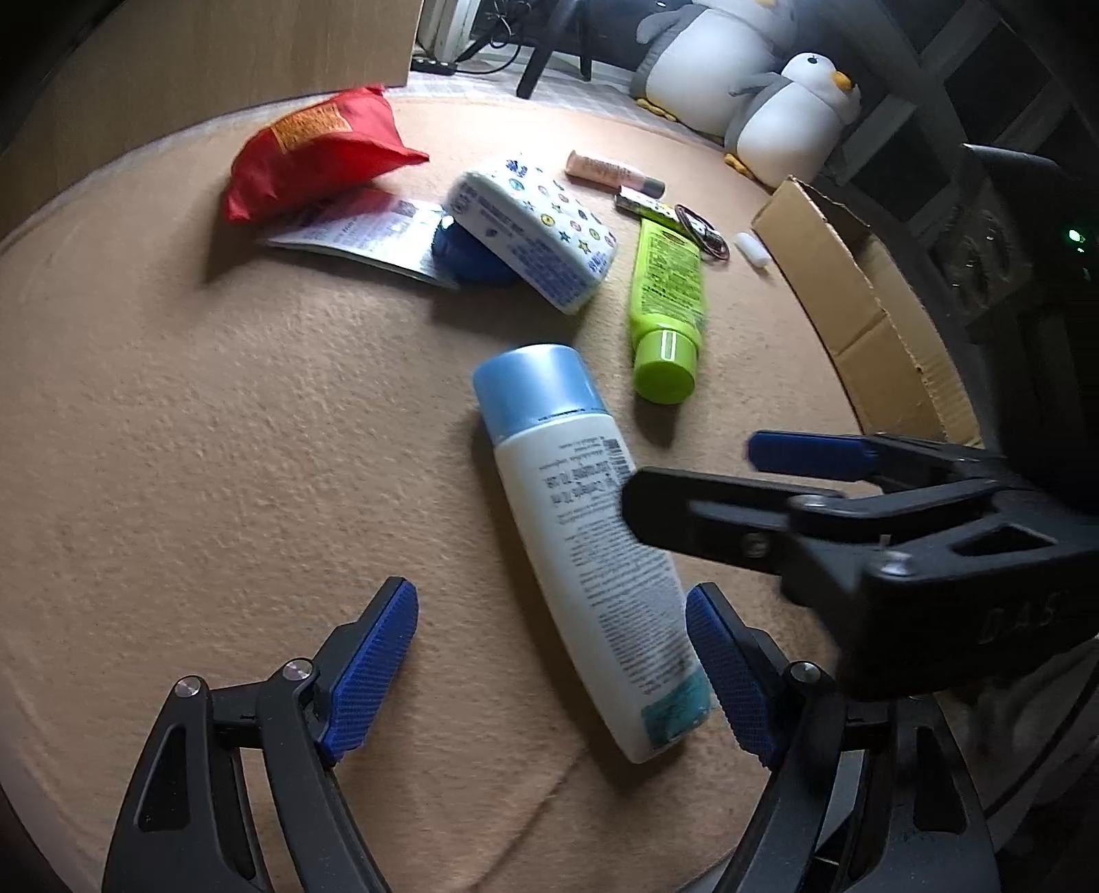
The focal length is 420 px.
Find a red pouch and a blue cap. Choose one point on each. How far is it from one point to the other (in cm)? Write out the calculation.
Red pouch: pixel (330, 147), depth ≈ 13.1 cm
Blue cap: pixel (532, 385), depth ≈ 13.4 cm
Gap in the image plane ≈ 15.3 cm
Depth gap = 13.4 - 13.1 = 0.3 cm
Straight-line distance = √(gap in the image plane² + depth gap²) = √(15.3² + 0.3²) = 15.3 cm
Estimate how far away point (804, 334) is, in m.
0.261
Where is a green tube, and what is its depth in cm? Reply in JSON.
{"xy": [665, 296], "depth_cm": 19.7}
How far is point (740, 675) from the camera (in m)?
0.077
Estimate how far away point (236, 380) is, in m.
0.127
